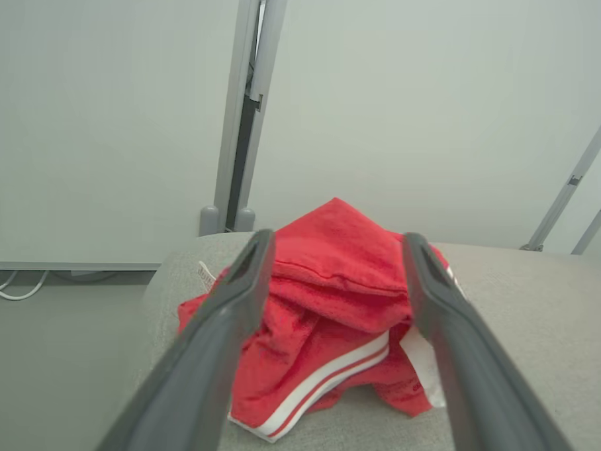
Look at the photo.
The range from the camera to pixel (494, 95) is 29.9 in.
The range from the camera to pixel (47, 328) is 26.8 in.
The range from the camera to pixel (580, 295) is 18.7 in.
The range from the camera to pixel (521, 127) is 32.7 in.
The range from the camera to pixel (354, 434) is 9.2 in.
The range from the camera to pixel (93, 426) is 21.3 in.
